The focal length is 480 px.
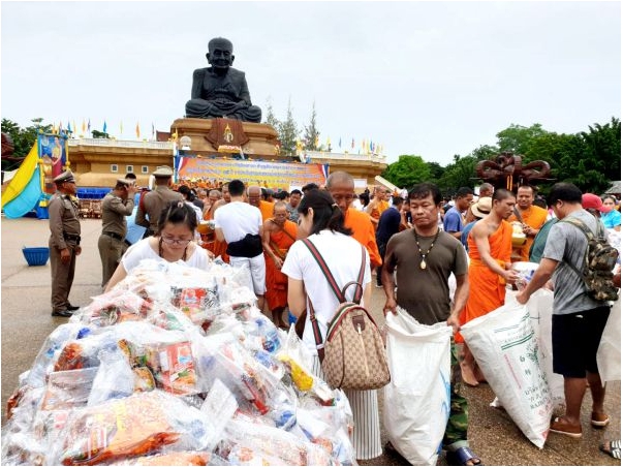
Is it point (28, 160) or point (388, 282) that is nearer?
point (388, 282)

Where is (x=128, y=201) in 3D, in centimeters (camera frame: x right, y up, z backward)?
(-215, 37, -564)

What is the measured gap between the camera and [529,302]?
3508 mm

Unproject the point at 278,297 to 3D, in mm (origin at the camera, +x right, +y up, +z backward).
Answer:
(-353, -678, -5113)

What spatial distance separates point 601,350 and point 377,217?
5.70 m

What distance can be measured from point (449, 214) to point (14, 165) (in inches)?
1202

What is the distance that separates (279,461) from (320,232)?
126cm

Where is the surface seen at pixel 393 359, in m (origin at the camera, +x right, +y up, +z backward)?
(0.42, -0.65, -2.48)

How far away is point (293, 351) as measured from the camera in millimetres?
2187

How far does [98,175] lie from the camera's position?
79.0 ft

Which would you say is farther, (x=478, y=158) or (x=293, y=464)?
(x=478, y=158)

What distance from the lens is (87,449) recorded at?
135 centimetres

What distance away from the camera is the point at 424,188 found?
9.13 ft

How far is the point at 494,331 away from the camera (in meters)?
2.82

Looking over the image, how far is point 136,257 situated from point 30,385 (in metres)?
0.89

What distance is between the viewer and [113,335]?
1.80 metres

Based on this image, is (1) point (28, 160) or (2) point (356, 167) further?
(2) point (356, 167)

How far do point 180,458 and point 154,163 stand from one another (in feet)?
82.8

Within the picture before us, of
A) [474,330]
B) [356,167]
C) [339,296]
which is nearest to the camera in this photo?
[339,296]

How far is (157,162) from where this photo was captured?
24866 mm

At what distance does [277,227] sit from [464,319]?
2055 millimetres

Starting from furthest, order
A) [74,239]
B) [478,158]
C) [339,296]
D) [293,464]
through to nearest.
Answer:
1. [478,158]
2. [74,239]
3. [339,296]
4. [293,464]

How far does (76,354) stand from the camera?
1.75 metres
